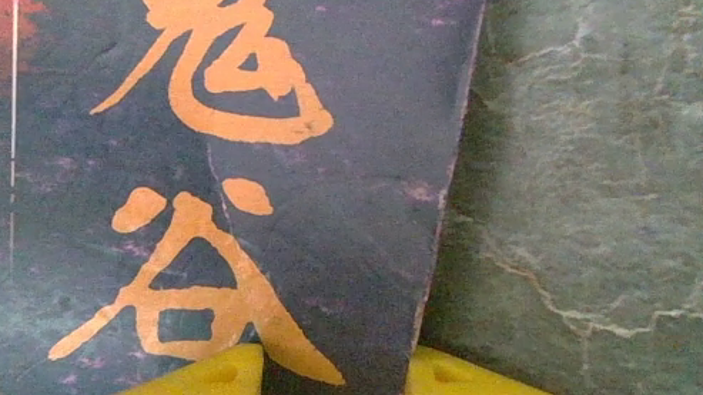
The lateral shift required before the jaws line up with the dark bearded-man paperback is 1.0 inches left.
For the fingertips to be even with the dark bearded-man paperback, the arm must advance 0.7 inches.
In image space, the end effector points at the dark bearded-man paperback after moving up.
